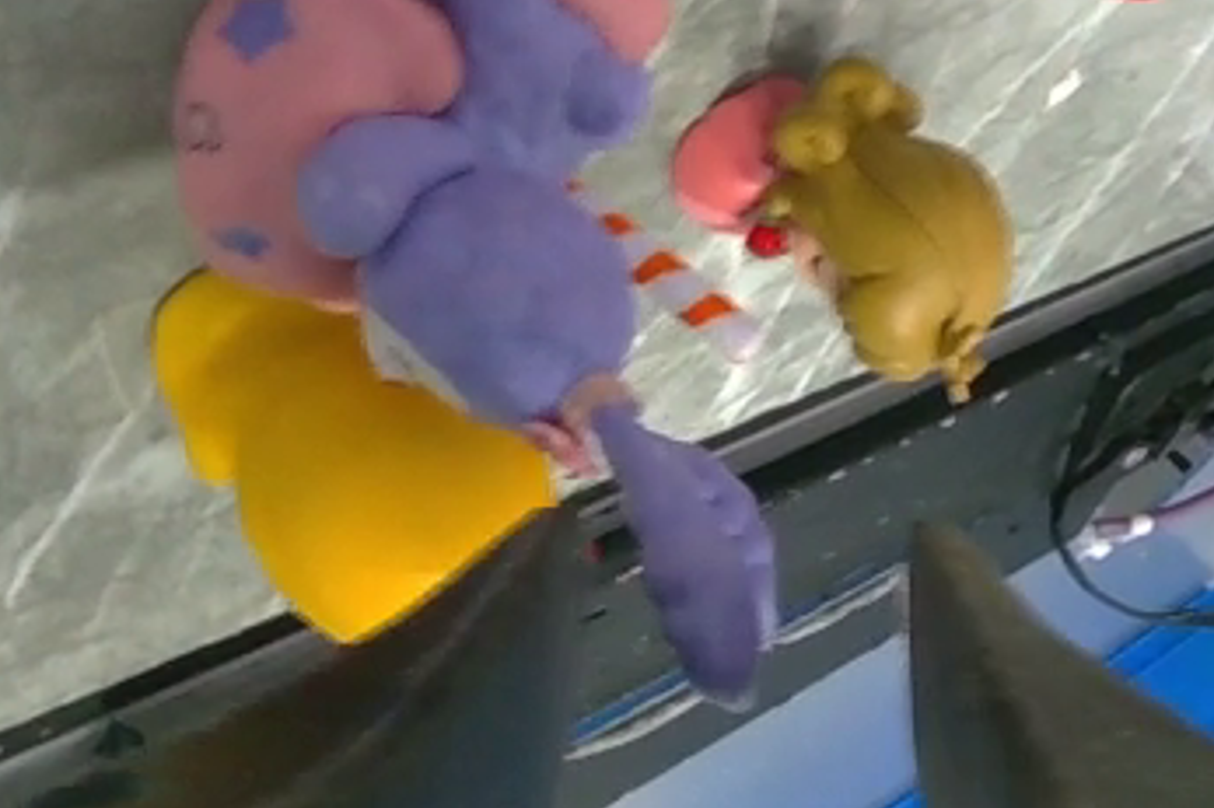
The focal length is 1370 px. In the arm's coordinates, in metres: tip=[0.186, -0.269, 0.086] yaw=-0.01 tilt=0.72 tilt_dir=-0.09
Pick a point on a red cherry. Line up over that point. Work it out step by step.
Red cherry: pixel (767, 243)
Where the gripper would land: (742, 538)
Offset right in the image ~ 0.049 m
Offset up in the image ~ -0.035 m, ignoring height (the point only appears above the landing spot because of the viewpoint)
Image right, in the arm's axes = (cos(yaw), sin(yaw)) = (cos(-0.01), sin(-0.01)) = (1.000, -0.010)
Image up, in the arm's axes = (-sin(yaw), cos(yaw)) = (0.010, 1.000)
Move = offset right * image right + offset up * image up = 0.049 * (1.000, -0.010) + (-0.035) * (0.010, 1.000) = (0.049, -0.035) m
Target = tip + move = (0.186, -0.269) + (0.049, -0.035) = (0.235, -0.304) m
Length of the move = sqrt(0.049**2 + (-0.035)**2) = 0.060 m
Lined up before the move (within 0.02 m)? 0.060 >= 0.02, so no
